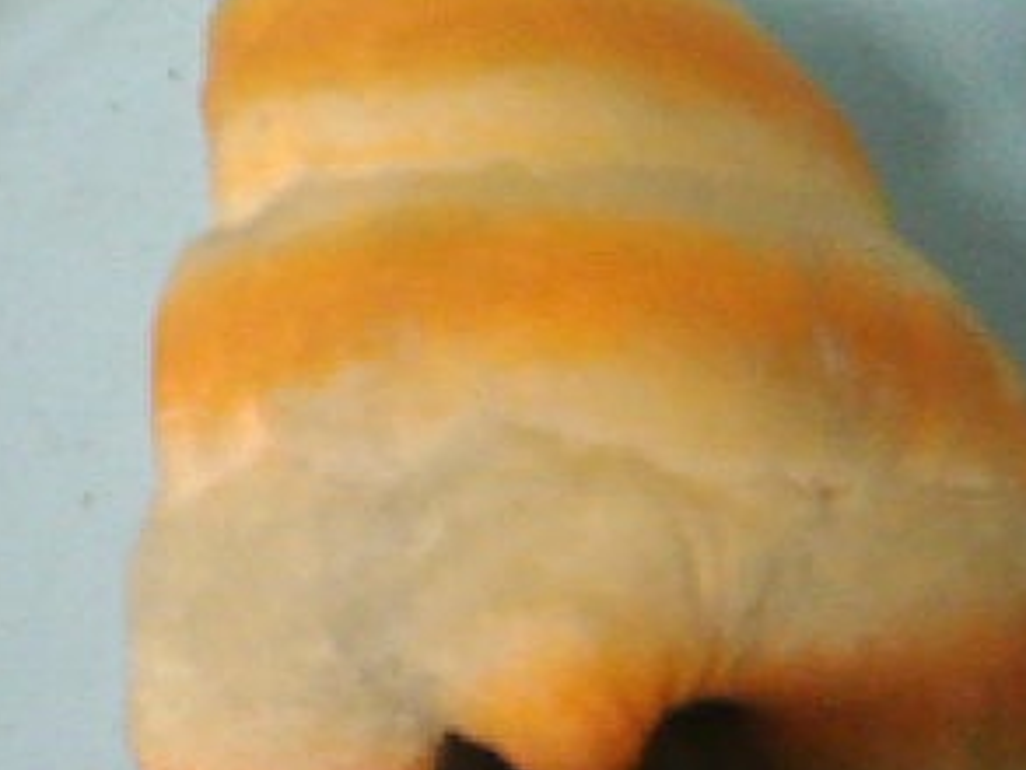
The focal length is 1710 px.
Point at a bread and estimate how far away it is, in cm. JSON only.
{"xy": [576, 418], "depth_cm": 11.2}
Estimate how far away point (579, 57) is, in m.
0.13
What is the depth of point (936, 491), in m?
0.12
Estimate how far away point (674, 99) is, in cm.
13.2
